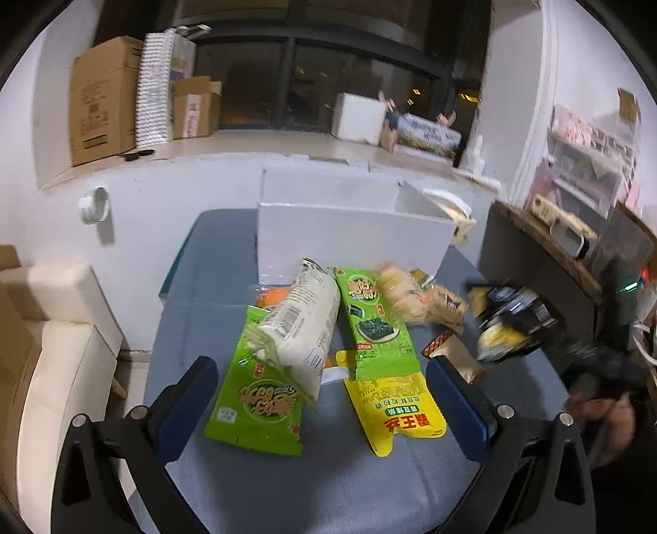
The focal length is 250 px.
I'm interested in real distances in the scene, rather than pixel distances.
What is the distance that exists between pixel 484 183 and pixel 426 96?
577mm

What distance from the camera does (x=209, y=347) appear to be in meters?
0.252

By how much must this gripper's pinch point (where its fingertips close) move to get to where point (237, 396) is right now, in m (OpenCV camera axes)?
(-0.073, 0.059, 0.058)

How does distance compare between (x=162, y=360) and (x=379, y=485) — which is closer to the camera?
(x=379, y=485)

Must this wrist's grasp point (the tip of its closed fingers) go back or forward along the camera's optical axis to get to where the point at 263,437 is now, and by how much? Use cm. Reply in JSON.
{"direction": "forward", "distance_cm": 3.9}

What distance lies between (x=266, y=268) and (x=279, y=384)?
0.170 m

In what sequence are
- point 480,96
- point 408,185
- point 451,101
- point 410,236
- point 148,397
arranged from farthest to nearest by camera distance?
point 451,101
point 480,96
point 408,185
point 410,236
point 148,397

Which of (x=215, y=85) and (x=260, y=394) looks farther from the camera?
(x=215, y=85)

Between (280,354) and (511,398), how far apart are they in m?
0.305

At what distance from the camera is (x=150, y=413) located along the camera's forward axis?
61 millimetres

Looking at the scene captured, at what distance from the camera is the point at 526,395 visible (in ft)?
0.795

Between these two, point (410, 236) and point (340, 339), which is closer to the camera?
point (340, 339)

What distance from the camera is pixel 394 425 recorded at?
0.196 m

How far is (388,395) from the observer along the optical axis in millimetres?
220

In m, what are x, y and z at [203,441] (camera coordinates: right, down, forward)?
(-0.106, 0.138, 0.172)

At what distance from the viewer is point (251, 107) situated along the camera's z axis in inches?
31.87

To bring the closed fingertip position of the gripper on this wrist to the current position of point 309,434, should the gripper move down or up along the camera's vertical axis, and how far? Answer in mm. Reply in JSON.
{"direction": "down", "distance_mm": 100}

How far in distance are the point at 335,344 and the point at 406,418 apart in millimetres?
119

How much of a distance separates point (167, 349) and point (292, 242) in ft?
0.652

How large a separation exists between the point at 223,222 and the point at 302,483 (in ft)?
1.519

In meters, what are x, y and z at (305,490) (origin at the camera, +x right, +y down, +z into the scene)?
(-0.015, 0.169, 0.156)

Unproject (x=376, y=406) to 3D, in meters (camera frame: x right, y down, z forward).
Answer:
(0.049, 0.113, 0.212)

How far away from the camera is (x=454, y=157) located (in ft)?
2.808

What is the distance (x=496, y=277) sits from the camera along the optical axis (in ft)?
3.043

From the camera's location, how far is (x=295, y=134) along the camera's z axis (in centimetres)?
79.2

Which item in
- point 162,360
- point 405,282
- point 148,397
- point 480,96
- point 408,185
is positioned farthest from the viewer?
point 480,96

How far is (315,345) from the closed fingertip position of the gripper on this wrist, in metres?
0.063
